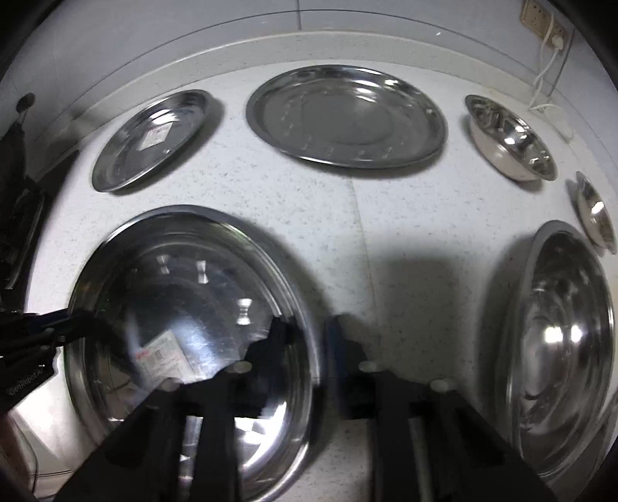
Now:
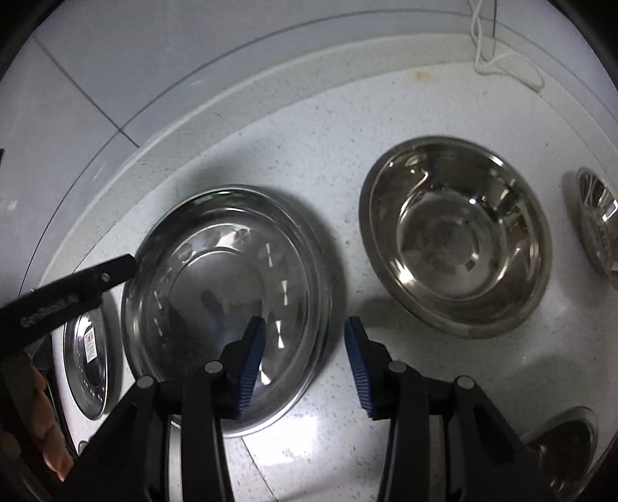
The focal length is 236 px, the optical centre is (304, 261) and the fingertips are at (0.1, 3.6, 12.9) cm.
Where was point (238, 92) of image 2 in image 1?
[385, 39]
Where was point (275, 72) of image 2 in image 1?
[411, 42]
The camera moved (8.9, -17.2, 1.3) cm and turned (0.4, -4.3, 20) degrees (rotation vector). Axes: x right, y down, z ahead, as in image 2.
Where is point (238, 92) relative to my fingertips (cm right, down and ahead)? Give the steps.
Match in image 1: (385, 39)
Lens distortion: too large to triangulate
Estimated depth ~ 20.5 cm
Right of the camera ~ -7.4 cm
Down from the camera ~ -18.8 cm
From the fingertips = (right, down, depth) - fingertips = (-7.4, -18.8, 20.5) - (0.1, 3.6, 12.9) = (-7.5, -22.4, 7.6) cm
Between the fingers? no
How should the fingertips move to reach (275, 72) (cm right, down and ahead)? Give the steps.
Match in image 1: (411, 42)
Lens distortion: too large to triangulate
Estimated depth ~ 19.9 cm
Right of the camera ~ -3.2 cm
Down from the camera ~ -21.2 cm
From the fingertips = (right, down, depth) - fingertips = (-3.2, -21.2, 19.9) - (0.1, 3.6, 12.9) = (-3.3, -24.8, 7.0) cm
Between the fingers? no
